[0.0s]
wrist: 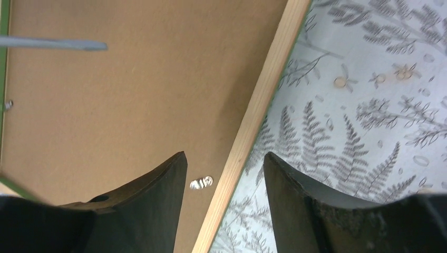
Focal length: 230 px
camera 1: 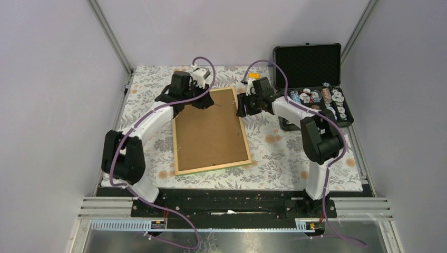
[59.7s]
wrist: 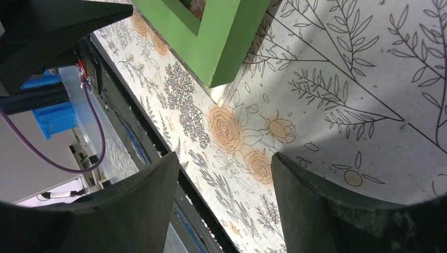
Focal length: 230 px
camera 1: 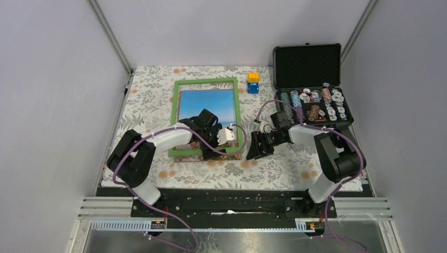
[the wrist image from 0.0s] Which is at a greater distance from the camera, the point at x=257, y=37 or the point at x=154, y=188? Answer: Probably the point at x=257, y=37.
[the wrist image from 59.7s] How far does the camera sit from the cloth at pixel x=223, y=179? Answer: 212 mm from the camera.
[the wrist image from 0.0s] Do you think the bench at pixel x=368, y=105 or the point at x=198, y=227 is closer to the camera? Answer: The bench at pixel x=368, y=105, I think.
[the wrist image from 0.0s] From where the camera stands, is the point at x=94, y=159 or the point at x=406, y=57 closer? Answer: It looks like the point at x=406, y=57 is nearer.
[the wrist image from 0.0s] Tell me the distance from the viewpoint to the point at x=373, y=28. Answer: I'd estimate 165 mm.
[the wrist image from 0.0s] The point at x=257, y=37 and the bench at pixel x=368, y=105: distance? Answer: 102 mm
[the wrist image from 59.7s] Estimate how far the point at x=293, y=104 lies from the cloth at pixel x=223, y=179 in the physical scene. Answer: Around 112 mm, point to point.
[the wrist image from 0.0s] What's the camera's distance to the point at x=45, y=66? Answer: Its depth is about 260 mm.
